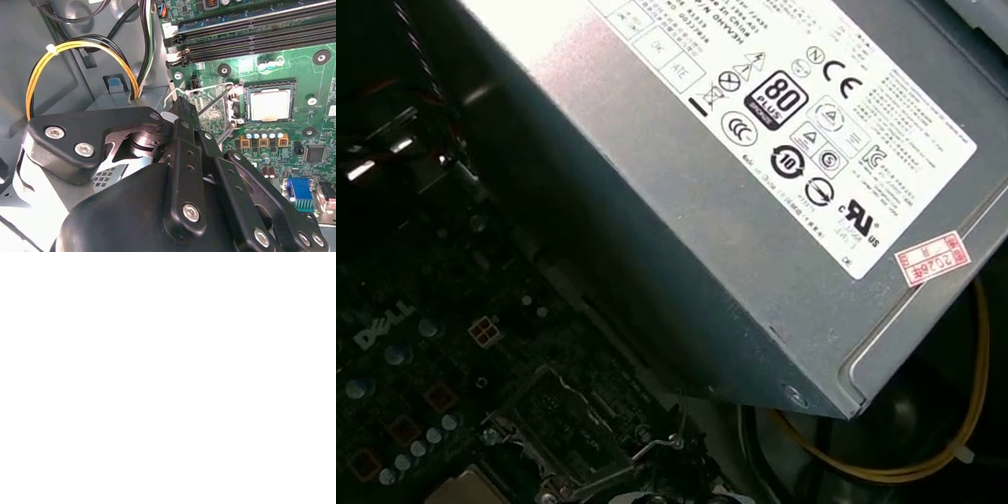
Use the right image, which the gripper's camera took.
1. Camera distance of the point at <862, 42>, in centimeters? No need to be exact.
about 11 centimeters
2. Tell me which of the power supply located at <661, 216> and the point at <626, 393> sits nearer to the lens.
the power supply located at <661, 216>
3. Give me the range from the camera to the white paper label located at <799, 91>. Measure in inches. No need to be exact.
about 4 inches
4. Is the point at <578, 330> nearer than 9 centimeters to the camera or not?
no
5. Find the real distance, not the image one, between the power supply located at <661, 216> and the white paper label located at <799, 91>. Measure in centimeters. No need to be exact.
about 4 centimeters
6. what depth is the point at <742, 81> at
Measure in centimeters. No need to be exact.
about 10 centimeters
